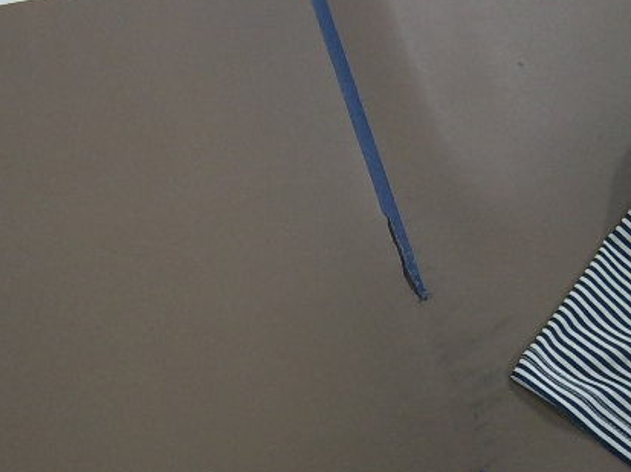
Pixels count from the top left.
Would you say the spot at x=601, y=349 lies more than 30 inches from where the camera is?

no

Estimate depth: the spot at x=468, y=258.

around 17.3 inches

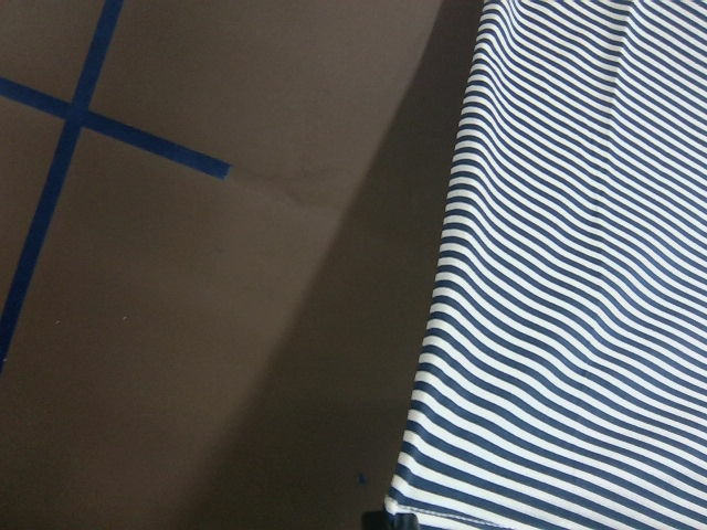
Would you say the spot at x=632, y=509 lies more than 5.6 inches from where the camera is?

yes

Estimate depth: the spot at x=116, y=187.

around 11.7 inches

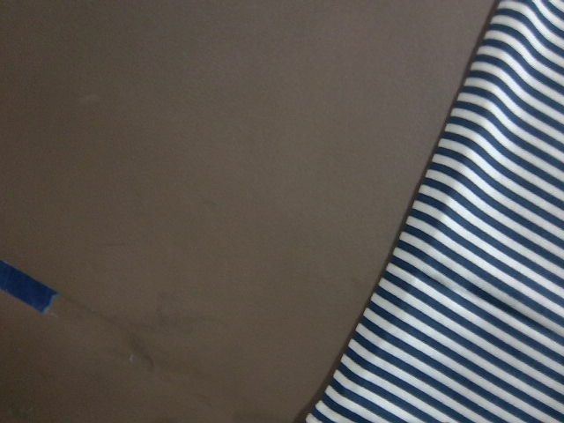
Would you say the spot at x=248, y=171 lies more than 2.7 inches from where the camera is?

yes

Estimate depth: the spot at x=479, y=398.

around 5.8 inches

